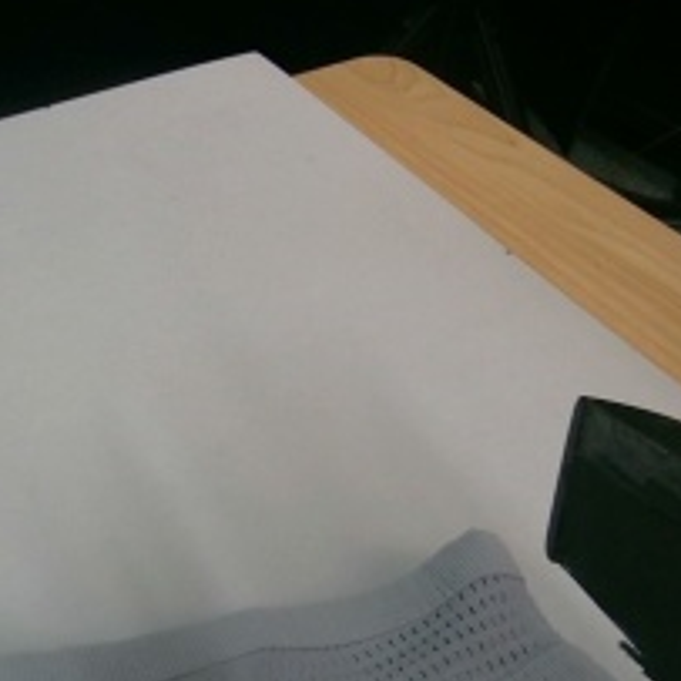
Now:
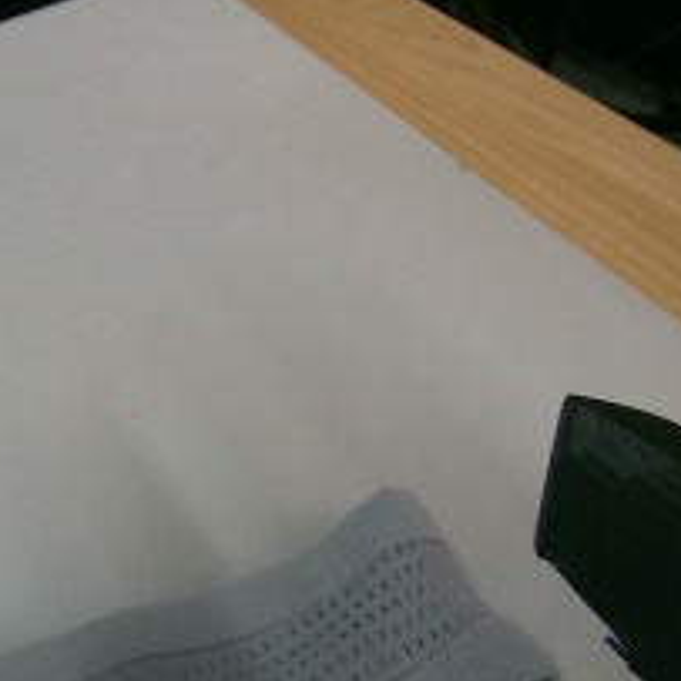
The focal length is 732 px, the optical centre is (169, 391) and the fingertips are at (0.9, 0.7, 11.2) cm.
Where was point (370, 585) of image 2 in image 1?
[459, 609]
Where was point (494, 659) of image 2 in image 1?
[567, 679]
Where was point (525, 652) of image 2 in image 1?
[593, 676]
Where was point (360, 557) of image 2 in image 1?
[449, 586]
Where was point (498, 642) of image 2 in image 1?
[570, 666]
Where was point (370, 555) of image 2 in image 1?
[459, 584]
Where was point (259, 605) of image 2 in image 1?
[357, 620]
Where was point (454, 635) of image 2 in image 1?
[531, 657]
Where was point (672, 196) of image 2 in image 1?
out of view
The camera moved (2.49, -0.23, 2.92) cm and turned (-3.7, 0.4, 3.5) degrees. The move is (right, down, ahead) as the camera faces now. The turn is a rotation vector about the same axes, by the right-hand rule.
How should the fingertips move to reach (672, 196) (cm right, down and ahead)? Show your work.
Match in image 1: out of view, so can't triangulate
Estimated depth ≈ 27.1 cm
Right of the camera ≈ 18.8 cm
Down from the camera ≈ -7.3 cm
Offset = (right, down, depth) - fingertips = (18.8, -7.3, 27.1) - (0.9, 0.7, 11.2) = (17.9, -8.0, 15.9) cm
If I closed now, would that point be between the fingertips? no
